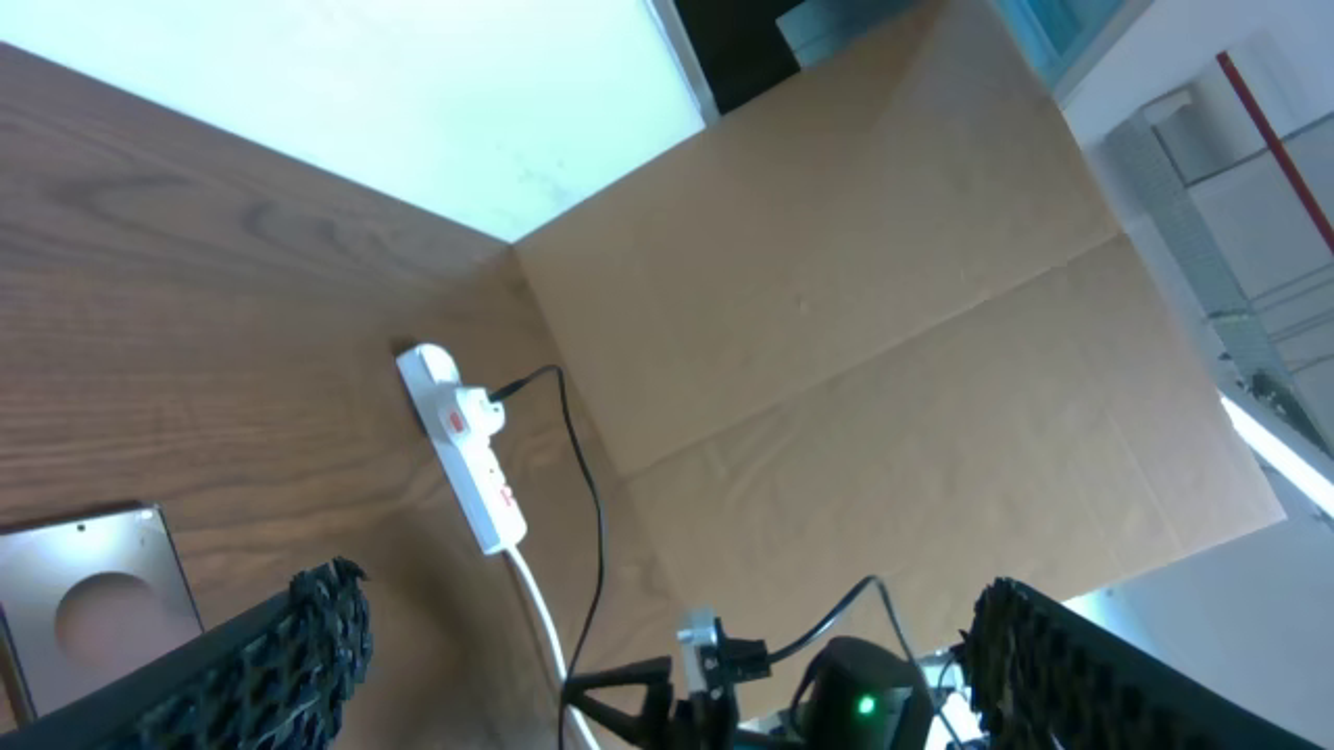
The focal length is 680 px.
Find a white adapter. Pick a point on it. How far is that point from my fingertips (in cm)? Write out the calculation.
Where the fingertips would meet: at (664, 614), depth ≈ 9.5 cm
White adapter: at (461, 415), depth ≈ 60.9 cm
Ahead = object depth - fingertip depth = 60.9 - 9.5 = 51.4 cm
Right of the fingertips ≈ -18.7 cm
Down from the fingertips ≈ 0.3 cm
Distance = √(ahead² + right² + down²) = √(51.4² + (-18.7)² + 0.3²) = 54.7 cm
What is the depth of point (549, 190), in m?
0.972
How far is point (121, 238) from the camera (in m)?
0.422
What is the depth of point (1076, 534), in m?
0.886
